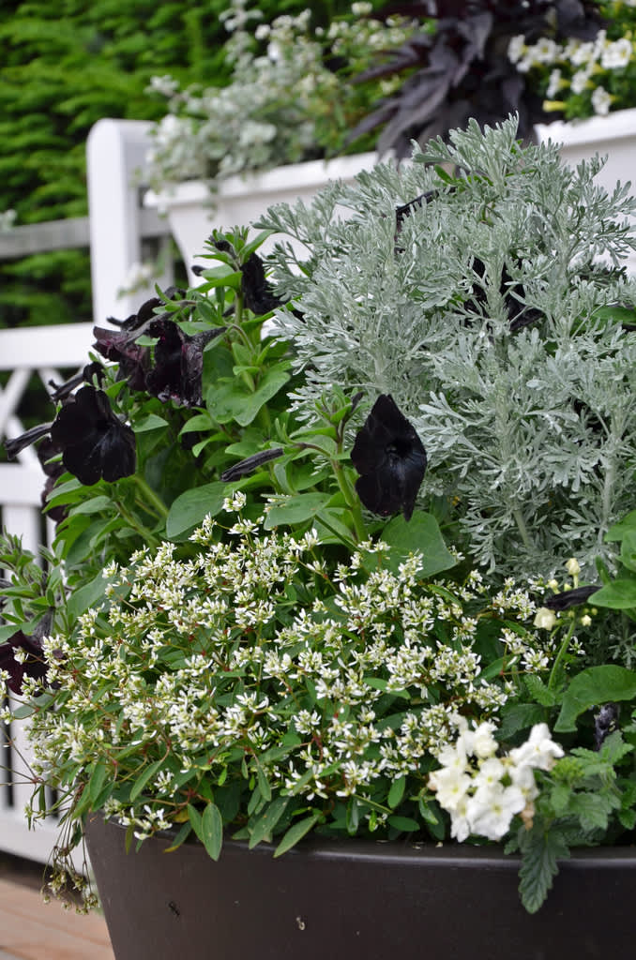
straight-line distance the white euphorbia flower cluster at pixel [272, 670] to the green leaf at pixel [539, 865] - 7.8 inches
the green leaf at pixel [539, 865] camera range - 32.9 inches
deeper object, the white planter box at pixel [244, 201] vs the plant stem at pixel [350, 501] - The white planter box
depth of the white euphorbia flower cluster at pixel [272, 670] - 36.6 inches
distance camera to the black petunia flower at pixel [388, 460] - 37.7 inches
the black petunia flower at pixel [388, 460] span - 2.9 inches
